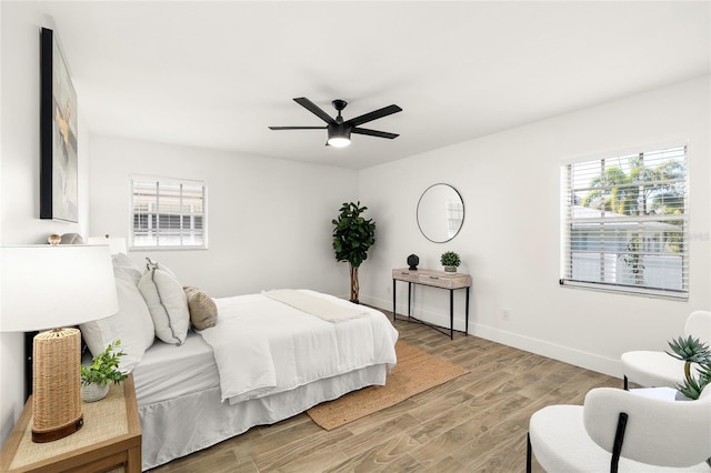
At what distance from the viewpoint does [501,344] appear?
12.9 feet

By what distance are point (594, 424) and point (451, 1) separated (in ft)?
6.66

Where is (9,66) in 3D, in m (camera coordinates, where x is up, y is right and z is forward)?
(0.65, -1.33, 1.26)

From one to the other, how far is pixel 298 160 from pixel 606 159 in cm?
416

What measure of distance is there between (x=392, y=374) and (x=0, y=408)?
265 cm

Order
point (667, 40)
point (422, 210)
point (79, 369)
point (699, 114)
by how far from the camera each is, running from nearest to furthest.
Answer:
point (79, 369)
point (667, 40)
point (699, 114)
point (422, 210)

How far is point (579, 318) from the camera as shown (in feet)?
10.9

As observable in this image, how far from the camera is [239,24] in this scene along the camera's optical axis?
1954 millimetres

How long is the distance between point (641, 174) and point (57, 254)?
13.4 ft

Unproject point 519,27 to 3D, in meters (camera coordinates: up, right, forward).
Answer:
(1.26, 0.99, 1.97)

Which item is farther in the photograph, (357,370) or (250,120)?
(250,120)

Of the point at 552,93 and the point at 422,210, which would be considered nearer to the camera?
the point at 552,93

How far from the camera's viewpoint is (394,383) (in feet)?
9.64

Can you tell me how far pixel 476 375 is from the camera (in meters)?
3.10

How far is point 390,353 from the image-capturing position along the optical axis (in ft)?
9.29

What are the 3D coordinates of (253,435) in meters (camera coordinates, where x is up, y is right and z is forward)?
(-1.33, -0.68, 2.19)

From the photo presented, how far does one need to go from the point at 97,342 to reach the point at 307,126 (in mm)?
2840

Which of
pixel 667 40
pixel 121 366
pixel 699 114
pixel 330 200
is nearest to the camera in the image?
pixel 121 366

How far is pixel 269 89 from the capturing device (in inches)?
110

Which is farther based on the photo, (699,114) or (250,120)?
(250,120)

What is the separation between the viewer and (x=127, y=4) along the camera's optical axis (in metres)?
1.80

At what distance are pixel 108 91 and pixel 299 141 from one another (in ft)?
6.77

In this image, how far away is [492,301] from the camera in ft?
13.4
